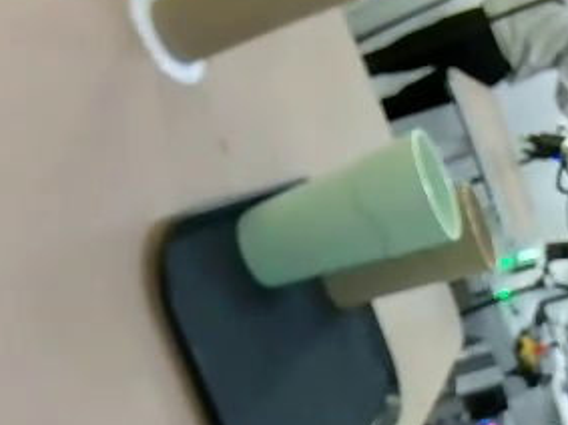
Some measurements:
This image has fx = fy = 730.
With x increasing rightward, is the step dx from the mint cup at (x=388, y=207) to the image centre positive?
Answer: no
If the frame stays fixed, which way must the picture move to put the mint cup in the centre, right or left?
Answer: left
